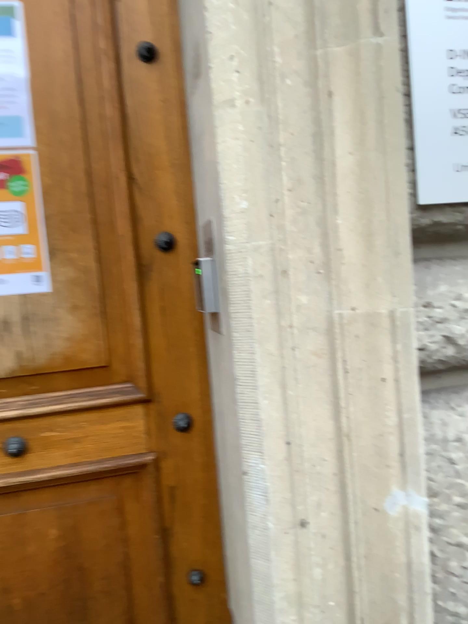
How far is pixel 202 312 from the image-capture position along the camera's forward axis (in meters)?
1.00

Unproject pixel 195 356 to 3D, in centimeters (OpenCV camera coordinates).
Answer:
(-9, 11, 116)

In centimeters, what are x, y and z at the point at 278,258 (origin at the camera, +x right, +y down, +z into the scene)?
(7, -7, 80)

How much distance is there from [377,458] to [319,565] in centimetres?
20

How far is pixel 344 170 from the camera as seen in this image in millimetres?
790

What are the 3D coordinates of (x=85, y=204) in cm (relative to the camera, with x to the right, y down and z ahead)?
(-32, -22, 112)

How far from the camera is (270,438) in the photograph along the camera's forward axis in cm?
83

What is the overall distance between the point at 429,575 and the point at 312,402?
0.39 metres

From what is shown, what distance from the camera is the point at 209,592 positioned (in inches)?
46.5

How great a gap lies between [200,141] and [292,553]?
742 millimetres

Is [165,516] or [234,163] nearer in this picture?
[234,163]

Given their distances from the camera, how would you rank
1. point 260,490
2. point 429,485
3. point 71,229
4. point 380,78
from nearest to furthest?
point 380,78
point 260,490
point 429,485
point 71,229

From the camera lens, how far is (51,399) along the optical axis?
1.10m

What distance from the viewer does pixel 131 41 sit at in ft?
3.60

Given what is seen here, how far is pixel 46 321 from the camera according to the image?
3.62ft

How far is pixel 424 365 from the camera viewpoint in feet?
3.06

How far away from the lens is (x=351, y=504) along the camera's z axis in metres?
0.83

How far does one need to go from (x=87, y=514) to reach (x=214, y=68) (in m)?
0.95

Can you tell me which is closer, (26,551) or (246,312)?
(246,312)

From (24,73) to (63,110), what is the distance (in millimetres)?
105

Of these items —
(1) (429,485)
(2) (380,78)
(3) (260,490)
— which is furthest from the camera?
(1) (429,485)

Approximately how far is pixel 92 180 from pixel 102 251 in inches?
6.1
